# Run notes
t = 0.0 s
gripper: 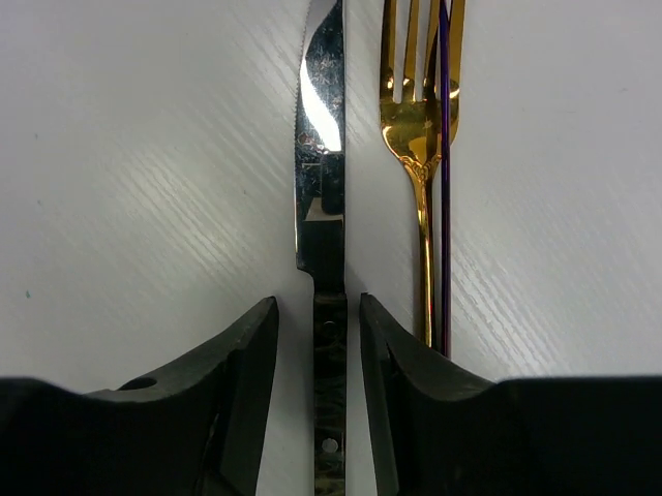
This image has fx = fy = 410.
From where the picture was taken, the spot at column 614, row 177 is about 13.9 centimetres away.
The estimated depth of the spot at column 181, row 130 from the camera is 13.9 centimetres.
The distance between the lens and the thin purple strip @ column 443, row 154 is 13.4 centimetres.
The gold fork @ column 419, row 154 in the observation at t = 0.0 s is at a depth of 13.5 centimetres.
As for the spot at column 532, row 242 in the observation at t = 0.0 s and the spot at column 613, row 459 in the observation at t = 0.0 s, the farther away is the spot at column 532, row 242 in the observation at t = 0.0 s.
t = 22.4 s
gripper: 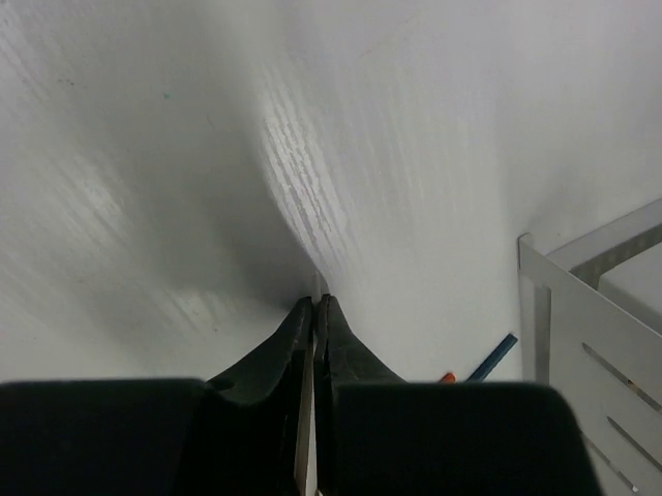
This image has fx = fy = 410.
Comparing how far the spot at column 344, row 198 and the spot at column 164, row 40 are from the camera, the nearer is the spot at column 164, row 40.
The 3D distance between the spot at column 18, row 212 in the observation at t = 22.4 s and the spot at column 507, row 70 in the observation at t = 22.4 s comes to 15.0 centimetres.
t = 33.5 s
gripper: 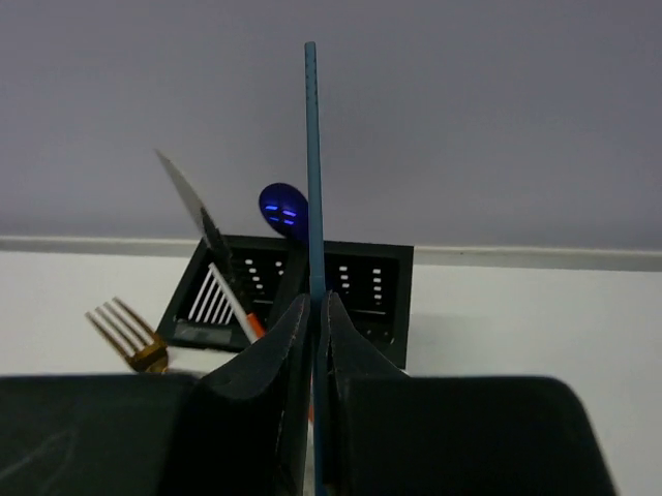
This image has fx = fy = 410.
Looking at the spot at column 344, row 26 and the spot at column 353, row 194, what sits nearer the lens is the spot at column 344, row 26.
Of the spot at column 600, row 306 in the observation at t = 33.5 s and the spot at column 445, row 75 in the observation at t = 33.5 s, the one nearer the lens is the spot at column 445, row 75 in the observation at t = 33.5 s.
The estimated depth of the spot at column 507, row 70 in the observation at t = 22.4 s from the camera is 13.1 centimetres.
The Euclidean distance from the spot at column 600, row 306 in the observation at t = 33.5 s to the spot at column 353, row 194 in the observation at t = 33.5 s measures 29.0 centimetres.
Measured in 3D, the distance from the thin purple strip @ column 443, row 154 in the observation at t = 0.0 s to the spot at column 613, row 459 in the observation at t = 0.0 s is 11.6 centimetres.
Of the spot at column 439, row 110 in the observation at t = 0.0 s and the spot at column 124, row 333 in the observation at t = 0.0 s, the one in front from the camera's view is the spot at column 439, row 110 in the observation at t = 0.0 s.
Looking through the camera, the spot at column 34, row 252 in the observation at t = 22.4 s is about 11.4 centimetres away.
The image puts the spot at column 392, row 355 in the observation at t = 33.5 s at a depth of 27.4 centimetres.
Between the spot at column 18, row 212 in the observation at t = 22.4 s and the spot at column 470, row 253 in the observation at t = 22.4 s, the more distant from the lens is the spot at column 470, row 253 in the observation at t = 22.4 s.
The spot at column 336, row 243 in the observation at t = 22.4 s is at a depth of 14.5 centimetres.
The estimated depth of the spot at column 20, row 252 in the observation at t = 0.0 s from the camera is 14.7 centimetres.
